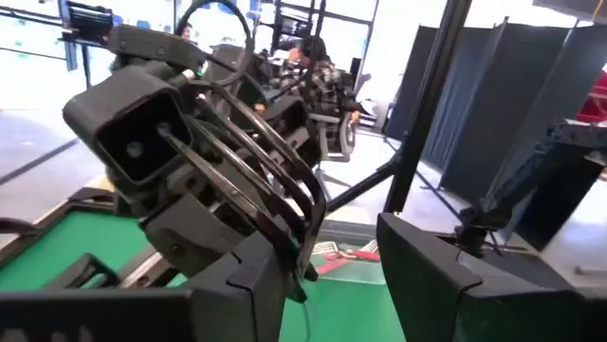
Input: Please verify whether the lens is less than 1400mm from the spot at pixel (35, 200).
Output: No
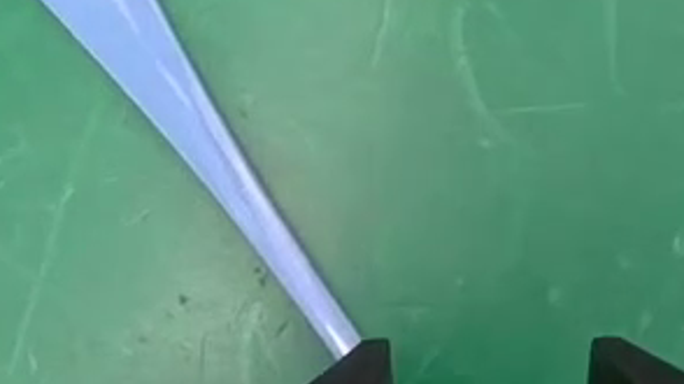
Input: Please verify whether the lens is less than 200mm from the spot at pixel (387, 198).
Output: Yes
